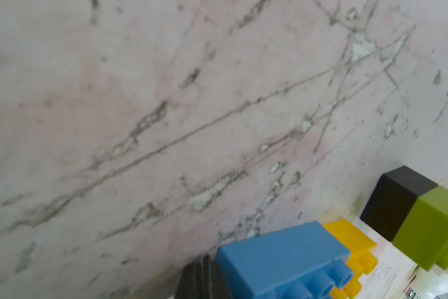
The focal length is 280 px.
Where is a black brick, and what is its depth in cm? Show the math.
Pixel: (395, 203)
Edge pixels: (370, 227), (417, 172)
Size in pixels = √((417 - 370)² + (227 - 172)²) = 72 px
Actual size ≈ 4.1 cm
Distance = focal length × actual size / size in pixels = 280 × 4.1 / 72 = 15.9 cm
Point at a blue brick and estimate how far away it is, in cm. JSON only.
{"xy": [284, 267], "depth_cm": 9.7}
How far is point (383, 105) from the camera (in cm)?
12.2
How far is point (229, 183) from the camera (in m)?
0.085
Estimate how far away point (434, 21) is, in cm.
11.4
